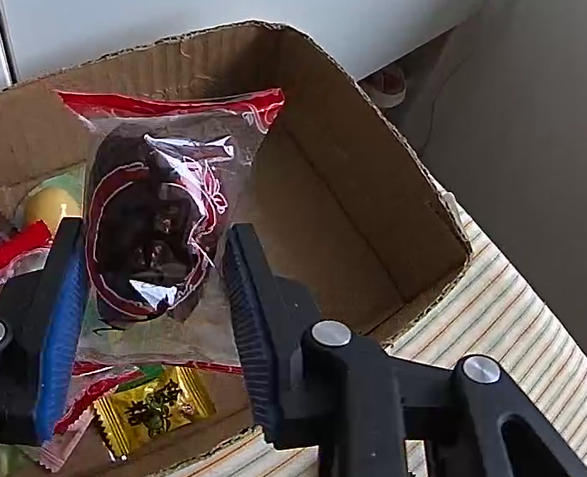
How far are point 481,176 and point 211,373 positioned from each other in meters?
0.674

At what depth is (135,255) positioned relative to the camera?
0.102 meters

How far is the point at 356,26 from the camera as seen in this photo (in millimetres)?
430

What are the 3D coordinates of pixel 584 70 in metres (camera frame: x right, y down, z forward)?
(0.387, -0.177, 0.561)

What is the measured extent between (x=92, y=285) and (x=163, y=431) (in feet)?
0.421

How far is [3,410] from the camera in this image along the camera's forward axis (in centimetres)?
6.2

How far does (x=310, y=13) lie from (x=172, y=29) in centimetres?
13.2

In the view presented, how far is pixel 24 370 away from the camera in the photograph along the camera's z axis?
0.069 metres

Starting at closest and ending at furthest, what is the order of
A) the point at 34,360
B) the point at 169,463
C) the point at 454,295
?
1. the point at 34,360
2. the point at 169,463
3. the point at 454,295

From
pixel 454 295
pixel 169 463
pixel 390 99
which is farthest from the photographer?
pixel 390 99

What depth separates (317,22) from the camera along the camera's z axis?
380 mm

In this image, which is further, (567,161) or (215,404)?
(567,161)

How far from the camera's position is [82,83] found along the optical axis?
21.8cm

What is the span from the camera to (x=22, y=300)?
0.081 metres

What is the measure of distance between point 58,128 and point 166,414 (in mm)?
143

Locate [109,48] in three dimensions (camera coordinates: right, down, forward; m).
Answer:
(-0.099, -0.103, 0.252)

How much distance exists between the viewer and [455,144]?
2.643 feet

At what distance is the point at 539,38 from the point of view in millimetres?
590

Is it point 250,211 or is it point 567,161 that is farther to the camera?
point 567,161

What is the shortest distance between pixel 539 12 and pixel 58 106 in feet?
1.985

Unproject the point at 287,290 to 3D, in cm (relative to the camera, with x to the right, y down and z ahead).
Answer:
(-0.1, 1.0, 9.4)

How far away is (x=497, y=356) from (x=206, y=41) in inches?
9.21

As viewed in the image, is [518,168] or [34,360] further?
[518,168]
